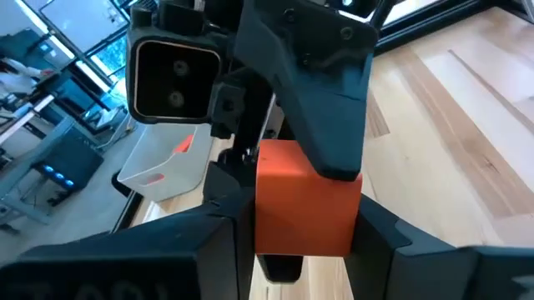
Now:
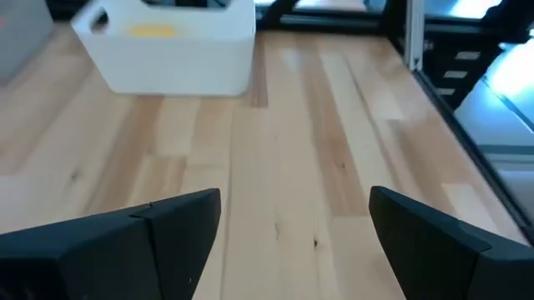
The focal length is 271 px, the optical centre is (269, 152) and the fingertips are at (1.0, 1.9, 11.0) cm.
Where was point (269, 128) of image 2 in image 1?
[398, 151]
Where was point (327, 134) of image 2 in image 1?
[459, 136]
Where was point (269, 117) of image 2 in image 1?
[393, 141]
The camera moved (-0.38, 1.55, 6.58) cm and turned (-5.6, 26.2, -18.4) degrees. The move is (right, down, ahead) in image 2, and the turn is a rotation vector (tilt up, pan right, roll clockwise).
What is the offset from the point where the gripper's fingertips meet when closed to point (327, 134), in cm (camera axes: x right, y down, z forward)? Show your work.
Match in image 1: (459, 136)
Lens distortion: small, but the parallax is too slight for a reliable depth
Depth by eye ≈ 32.5 cm
Right of the camera = (x - centre x) * depth / focal length = (327 - 269) * 32.5 / 271 = 7.0 cm
Down from the camera = (y - centre y) * depth / focal length = (134 - 152) * 32.5 / 271 = -2.2 cm
From the fingertips = (right, down, depth) - fingertips = (7.0, -2.2, 32.5) - (1.0, 1.9, 11.0) = (6.0, -4.1, 21.5) cm
Between the fingers? no
